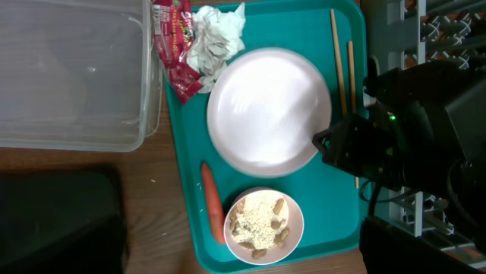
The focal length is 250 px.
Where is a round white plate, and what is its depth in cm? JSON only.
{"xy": [269, 106], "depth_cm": 37.8}
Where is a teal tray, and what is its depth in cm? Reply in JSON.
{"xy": [287, 23], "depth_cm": 36.4}
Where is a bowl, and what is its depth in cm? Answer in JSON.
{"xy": [277, 252], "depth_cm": 38.4}
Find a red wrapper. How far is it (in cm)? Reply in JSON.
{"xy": [171, 11], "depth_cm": 31.0}
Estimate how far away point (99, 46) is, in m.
0.339
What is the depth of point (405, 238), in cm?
7.2
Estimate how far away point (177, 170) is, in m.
0.381
